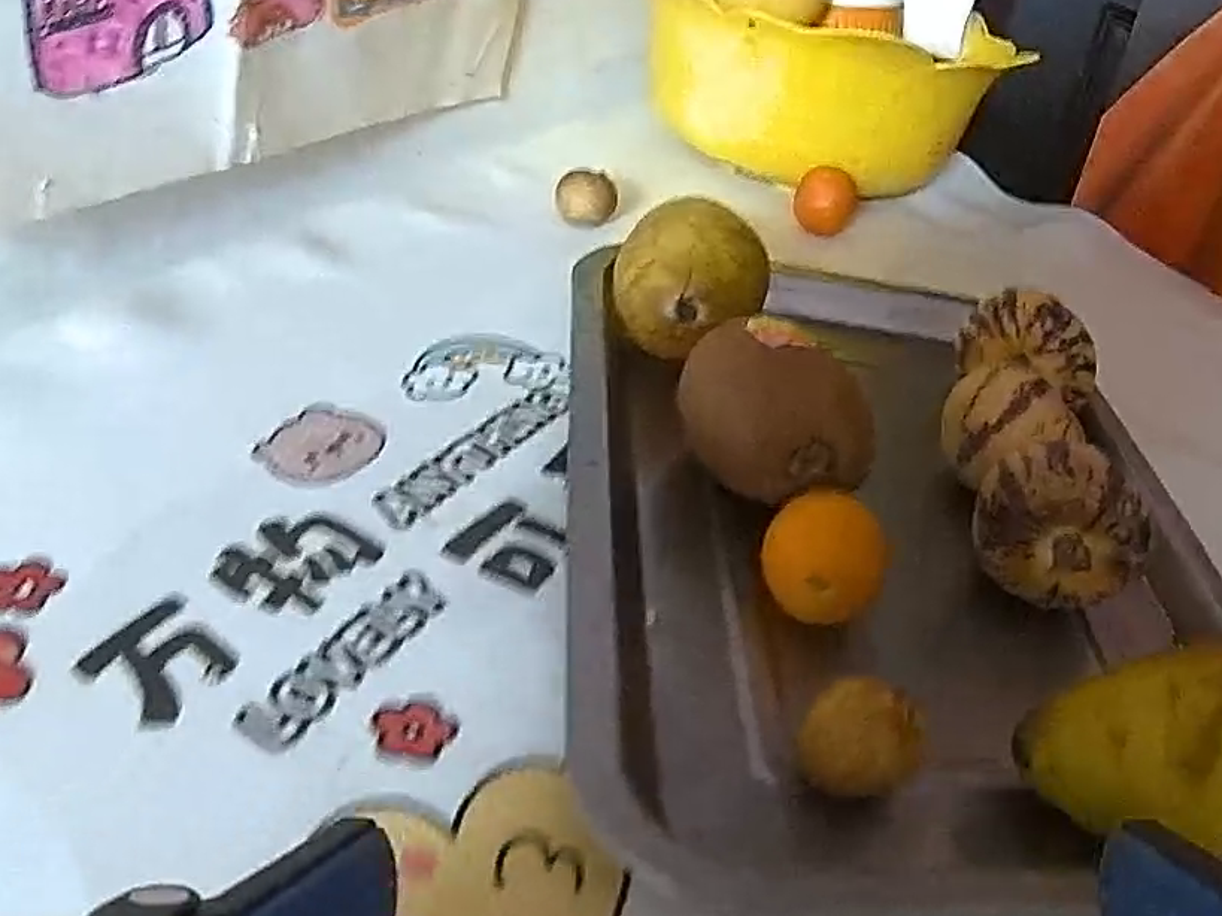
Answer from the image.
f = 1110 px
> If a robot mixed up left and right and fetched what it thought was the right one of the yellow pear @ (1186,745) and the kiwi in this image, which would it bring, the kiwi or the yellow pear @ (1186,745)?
the kiwi
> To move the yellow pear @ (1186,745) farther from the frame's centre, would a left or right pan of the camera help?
left
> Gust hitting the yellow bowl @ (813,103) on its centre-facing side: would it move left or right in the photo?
right
